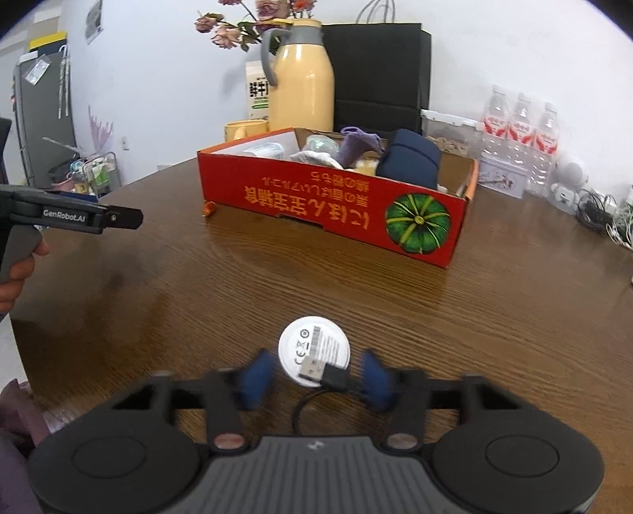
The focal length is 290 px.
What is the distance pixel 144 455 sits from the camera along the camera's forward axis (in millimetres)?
44

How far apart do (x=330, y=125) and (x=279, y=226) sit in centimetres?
37.4

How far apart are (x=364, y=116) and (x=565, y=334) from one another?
0.585 metres

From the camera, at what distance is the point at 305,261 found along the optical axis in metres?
0.262

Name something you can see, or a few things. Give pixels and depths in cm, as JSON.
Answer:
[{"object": "round white disc", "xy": [313, 348], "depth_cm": 14.5}, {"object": "black USB plug", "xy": [325, 372], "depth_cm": 13.8}]

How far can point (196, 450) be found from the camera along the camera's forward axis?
0.049 m

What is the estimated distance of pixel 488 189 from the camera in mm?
482

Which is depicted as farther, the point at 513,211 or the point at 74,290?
the point at 513,211

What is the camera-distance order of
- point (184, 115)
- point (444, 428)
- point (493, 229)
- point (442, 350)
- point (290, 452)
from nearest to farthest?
point (290, 452), point (444, 428), point (442, 350), point (493, 229), point (184, 115)

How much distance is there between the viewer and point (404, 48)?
43.6 centimetres

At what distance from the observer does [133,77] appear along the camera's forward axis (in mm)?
1006

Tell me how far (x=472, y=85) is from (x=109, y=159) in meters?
1.922

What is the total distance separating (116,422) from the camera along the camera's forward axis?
0.052 m

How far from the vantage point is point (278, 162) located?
28.2 centimetres

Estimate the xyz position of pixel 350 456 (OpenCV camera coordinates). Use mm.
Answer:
(7, 34, 51)

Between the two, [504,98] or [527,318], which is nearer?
[527,318]

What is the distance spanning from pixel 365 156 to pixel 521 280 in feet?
0.792

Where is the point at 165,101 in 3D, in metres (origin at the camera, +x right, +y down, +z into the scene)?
(-0.682, -0.823, 0.998)
